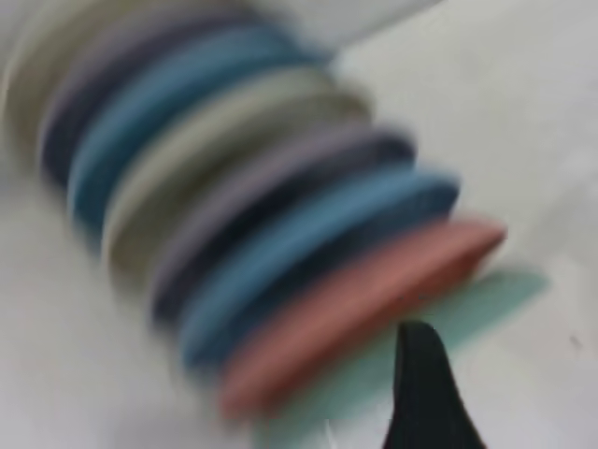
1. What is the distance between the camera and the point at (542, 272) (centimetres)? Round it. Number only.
48
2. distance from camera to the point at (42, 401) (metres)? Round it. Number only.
0.40
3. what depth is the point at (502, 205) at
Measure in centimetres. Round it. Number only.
50
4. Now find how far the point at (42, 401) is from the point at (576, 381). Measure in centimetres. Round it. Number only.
39
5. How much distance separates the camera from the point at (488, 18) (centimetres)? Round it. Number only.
58
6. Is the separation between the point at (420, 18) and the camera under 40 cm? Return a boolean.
false
